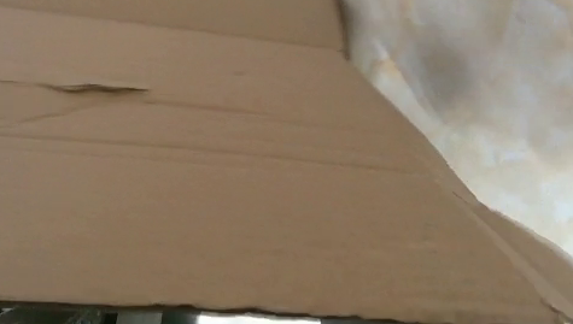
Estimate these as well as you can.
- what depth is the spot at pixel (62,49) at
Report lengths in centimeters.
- 15.3 centimeters
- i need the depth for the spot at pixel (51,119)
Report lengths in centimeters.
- 12.1 centimeters
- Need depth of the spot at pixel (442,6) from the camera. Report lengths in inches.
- 7.4 inches
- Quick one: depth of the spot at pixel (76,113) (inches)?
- 4.9 inches
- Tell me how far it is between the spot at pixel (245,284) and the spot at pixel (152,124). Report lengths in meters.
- 0.055 meters
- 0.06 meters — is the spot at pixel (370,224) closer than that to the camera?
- no
